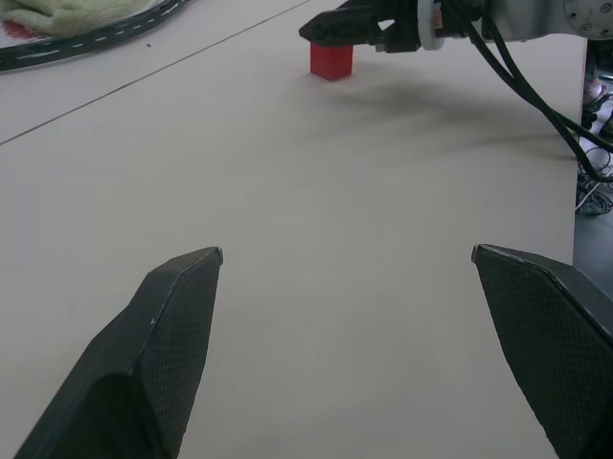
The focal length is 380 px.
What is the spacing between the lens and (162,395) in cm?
6.2

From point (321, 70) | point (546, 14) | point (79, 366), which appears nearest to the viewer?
point (79, 366)

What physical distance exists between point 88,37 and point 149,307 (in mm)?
439

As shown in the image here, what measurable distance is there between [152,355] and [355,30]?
1.007 ft

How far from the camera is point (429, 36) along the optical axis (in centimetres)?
28.1

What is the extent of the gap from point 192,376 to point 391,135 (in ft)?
0.83

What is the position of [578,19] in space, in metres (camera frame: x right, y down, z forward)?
(0.183, -0.143, 0.251)

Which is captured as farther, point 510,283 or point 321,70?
point 321,70

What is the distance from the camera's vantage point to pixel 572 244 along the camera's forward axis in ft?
0.70

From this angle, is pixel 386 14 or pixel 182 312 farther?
pixel 386 14

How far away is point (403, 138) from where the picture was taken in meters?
0.29

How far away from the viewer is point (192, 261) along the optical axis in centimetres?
8.4

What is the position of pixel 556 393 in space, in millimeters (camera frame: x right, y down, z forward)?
(46, 30, 69)

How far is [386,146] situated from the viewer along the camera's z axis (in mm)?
279

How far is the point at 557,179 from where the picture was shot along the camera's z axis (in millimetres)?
255

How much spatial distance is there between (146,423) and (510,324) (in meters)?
0.08

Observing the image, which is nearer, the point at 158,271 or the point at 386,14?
the point at 158,271

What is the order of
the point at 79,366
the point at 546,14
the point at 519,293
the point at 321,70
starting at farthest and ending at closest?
the point at 321,70 → the point at 546,14 → the point at 519,293 → the point at 79,366

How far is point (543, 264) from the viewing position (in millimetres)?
77

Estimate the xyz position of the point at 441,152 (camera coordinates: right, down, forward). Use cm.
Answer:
(9.7, -5.7, 27.3)

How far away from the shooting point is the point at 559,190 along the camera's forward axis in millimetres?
247

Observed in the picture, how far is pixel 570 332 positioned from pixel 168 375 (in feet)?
0.23
